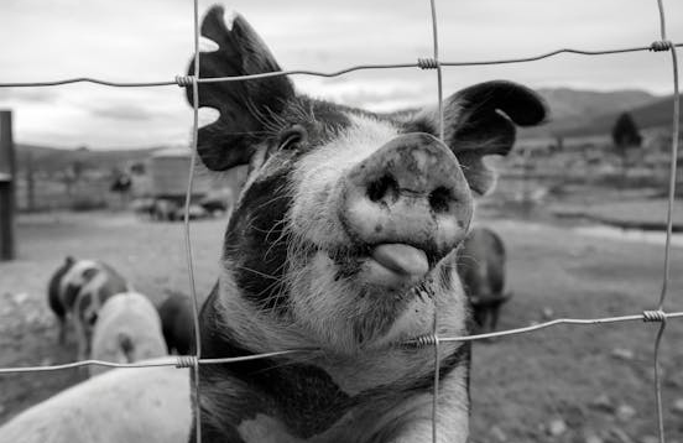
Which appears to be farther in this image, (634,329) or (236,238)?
(634,329)

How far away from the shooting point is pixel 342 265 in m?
1.09

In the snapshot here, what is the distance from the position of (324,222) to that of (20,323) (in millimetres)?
5989

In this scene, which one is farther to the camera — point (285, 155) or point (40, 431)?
point (40, 431)

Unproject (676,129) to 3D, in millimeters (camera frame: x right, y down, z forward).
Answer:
(685, -189, 1330)

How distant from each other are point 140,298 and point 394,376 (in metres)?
3.87

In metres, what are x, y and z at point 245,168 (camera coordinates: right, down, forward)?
(-0.29, -0.16, 1.95)

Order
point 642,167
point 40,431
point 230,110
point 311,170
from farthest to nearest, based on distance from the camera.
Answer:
1. point 642,167
2. point 40,431
3. point 230,110
4. point 311,170

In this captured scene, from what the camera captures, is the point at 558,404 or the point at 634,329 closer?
the point at 558,404

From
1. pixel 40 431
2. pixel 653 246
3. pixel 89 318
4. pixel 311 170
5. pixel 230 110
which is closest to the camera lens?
pixel 311 170

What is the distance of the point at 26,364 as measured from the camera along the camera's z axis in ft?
16.9

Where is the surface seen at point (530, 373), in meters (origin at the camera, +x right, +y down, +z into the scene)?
(1.36, 1.09, 4.66)

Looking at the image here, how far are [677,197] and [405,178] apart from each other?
786 inches

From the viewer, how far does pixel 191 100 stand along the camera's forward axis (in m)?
1.61

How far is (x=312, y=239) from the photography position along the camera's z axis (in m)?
1.16

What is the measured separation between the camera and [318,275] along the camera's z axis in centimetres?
116

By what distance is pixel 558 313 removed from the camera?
21.1 ft

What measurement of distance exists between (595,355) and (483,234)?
6.67 feet

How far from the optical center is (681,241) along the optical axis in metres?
11.8

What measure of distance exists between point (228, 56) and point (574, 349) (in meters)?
4.34

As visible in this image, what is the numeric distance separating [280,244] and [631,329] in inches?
202

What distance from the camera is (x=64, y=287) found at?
586 cm

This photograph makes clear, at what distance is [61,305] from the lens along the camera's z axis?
5.89 metres
